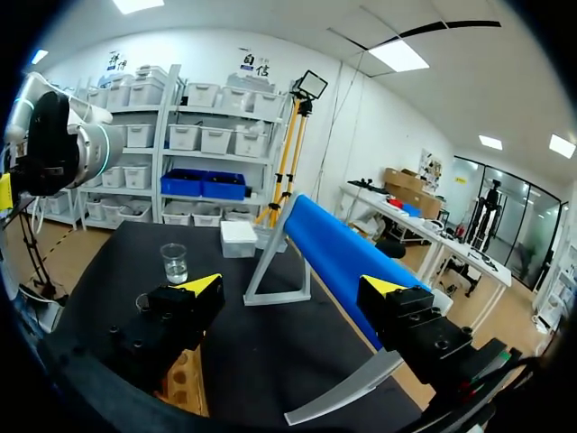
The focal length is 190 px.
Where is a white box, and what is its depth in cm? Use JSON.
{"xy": [239, 236], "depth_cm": 55.9}
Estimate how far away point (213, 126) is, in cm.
183.4
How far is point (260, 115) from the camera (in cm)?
161.4
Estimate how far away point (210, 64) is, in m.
1.612
